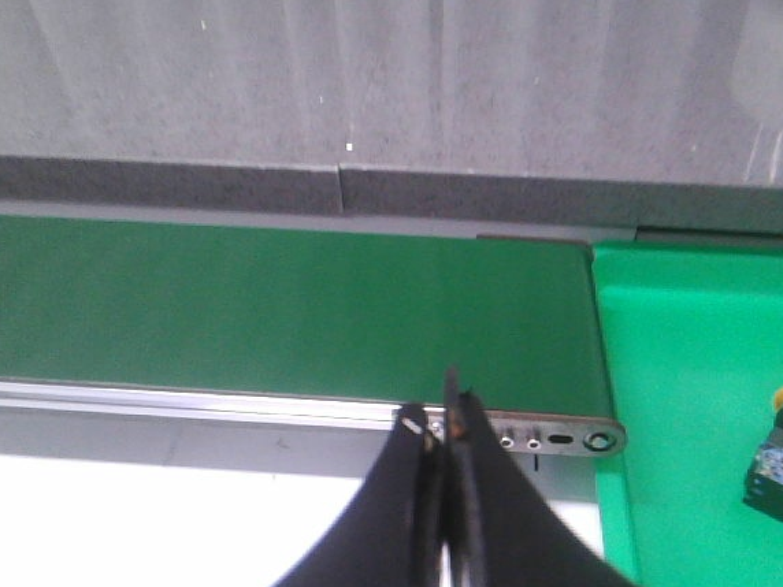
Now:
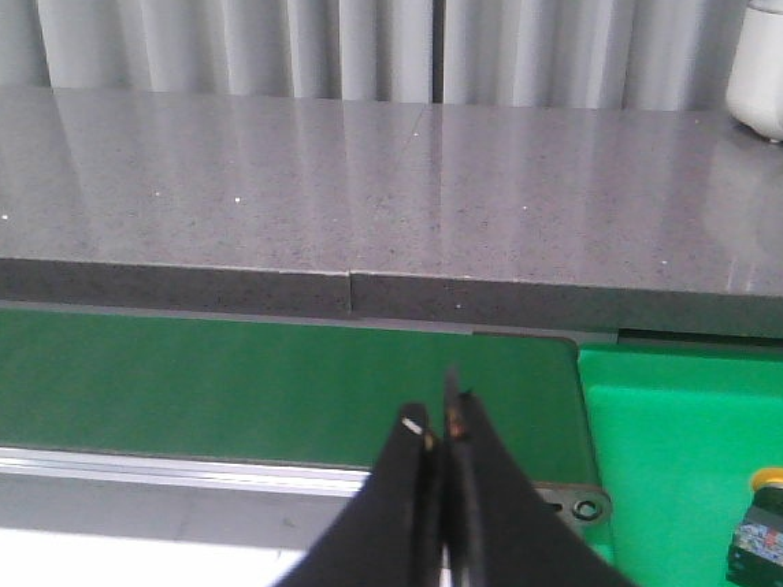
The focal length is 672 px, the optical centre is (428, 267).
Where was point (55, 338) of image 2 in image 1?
[16, 248]
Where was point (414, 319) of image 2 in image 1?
[412, 217]
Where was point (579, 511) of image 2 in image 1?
[591, 442]
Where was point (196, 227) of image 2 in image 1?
[165, 111]
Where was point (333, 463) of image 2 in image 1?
[331, 394]
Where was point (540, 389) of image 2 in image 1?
[550, 303]
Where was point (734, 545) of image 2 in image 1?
[754, 471]
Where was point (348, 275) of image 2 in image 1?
[337, 170]
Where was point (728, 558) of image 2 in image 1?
[747, 483]
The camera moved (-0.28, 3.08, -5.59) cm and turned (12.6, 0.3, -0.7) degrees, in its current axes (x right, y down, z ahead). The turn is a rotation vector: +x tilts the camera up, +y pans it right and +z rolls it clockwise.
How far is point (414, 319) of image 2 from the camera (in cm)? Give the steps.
In image 1: (412, 217)
Lens distortion: small
With the camera's turn undone = (412, 217) rotated by (-12.6, -0.3, 0.7) degrees = (408, 365)
Parallax in y = 365 - 319 = 46 px
Pixels from centre = 365 - 267 = 98 px
Depth = (focal length × move down - pixels from centre × move ahead) / parallax = (672 × 3.08 - 98 × (-5.59)) / 46 = (2069.76 - (-547.82)) / 46 = 2617.58 / 46 = 56.9 cm
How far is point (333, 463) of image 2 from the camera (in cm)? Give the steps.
In image 1: (331, 394)
Lens distortion: small
With the camera's turn undone = (331, 394) rotated by (-12.6, -0.3, 0.7) degrees = (318, 555)
Parallax in y = 555 - 463 = 92 px
Pixels from centre = 555 - 267 = 288 px
Depth = (focal length × move down - pixels from centre × move ahead) / parallax = (672 × 3.08 - 288 × (-5.59)) / 92 = (2069.76 - (-1609.92)) / 92 = 3679.68 / 92 = 40.0 cm
